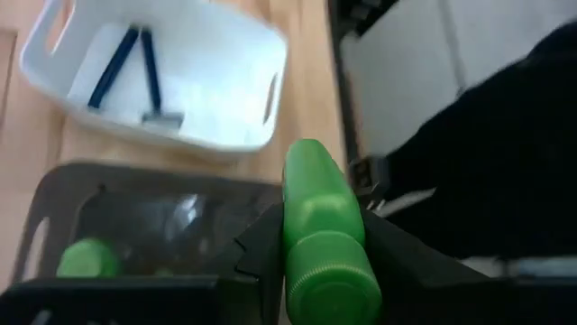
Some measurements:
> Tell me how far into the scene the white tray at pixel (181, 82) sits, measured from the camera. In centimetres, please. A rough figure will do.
33
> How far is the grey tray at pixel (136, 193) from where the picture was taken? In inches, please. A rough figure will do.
11
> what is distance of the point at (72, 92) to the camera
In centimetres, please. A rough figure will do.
28
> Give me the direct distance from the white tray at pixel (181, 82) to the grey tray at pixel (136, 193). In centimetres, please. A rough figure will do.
13
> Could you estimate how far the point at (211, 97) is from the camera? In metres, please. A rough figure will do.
0.34
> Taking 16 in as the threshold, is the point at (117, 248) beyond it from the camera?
No
